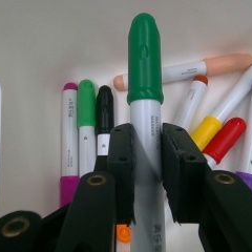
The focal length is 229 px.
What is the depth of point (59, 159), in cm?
20.6
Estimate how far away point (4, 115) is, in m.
0.145
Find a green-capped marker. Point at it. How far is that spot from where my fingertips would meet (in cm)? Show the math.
Where the fingertips would meet: at (144, 139), depth ≈ 11.2 cm
Green-capped marker: at (144, 63), depth ≈ 10.4 cm
Forward = object depth − fingertip depth = 10.4 − 11.2 = -0.8 cm
Right of the fingertips ≈ -0.1 cm
Down from the fingertips ≈ -3.5 cm
Total distance = √(forward² + right² + down²) = √((-0.8)² + (-0.1)² + (-3.5)²) = 3.6 cm
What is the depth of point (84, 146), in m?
0.200
